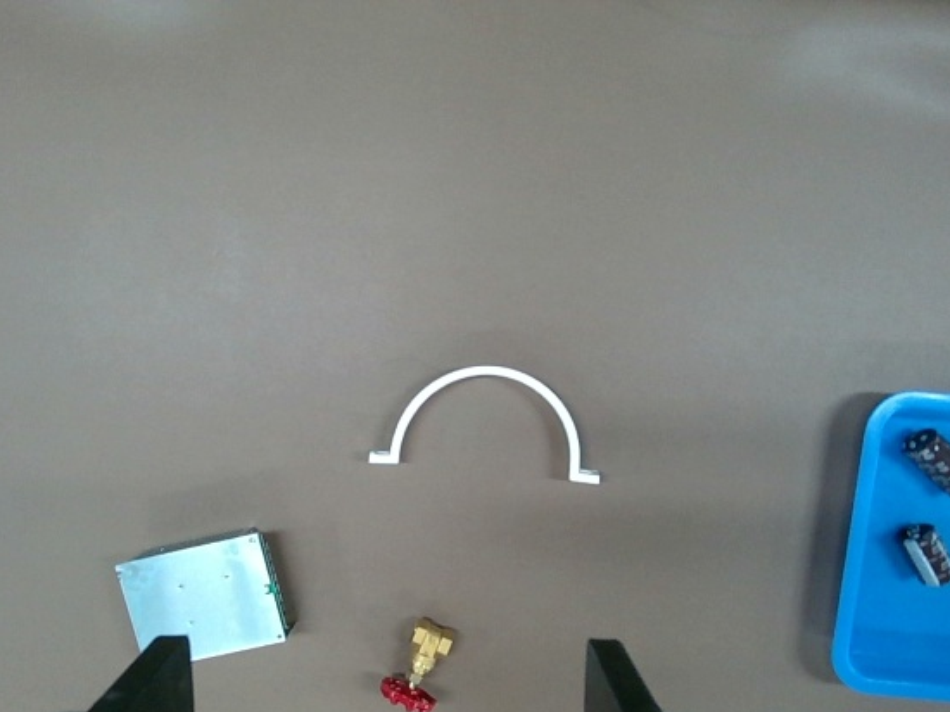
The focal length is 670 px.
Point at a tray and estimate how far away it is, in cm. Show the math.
Pixel: (905, 635)
Edges: (905, 393), (905, 695)
Apparent size = 695 - 393 = 302 px
Real size ≈ 26.2 cm
Depth = focal length · real size / apparent size = 670 · 26.2 / 302 = 58.1 cm
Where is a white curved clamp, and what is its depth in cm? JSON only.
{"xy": [384, 457], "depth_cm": 57.4}
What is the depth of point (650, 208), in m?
0.572
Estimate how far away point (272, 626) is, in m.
0.579
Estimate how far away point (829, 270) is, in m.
0.572
